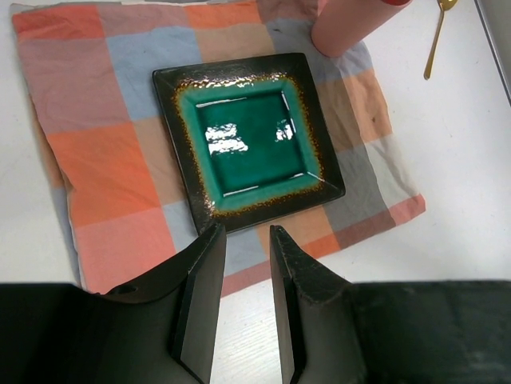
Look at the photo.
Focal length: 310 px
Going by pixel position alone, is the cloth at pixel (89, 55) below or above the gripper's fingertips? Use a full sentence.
In the picture, the cloth at pixel (89, 55) is above the gripper's fingertips.
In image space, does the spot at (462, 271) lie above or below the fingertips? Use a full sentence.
The spot at (462, 271) appears below the fingertips in the shot.
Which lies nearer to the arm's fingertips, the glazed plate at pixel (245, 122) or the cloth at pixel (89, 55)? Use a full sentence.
From the fingertips, the nearer of the glazed plate and the cloth is the glazed plate.
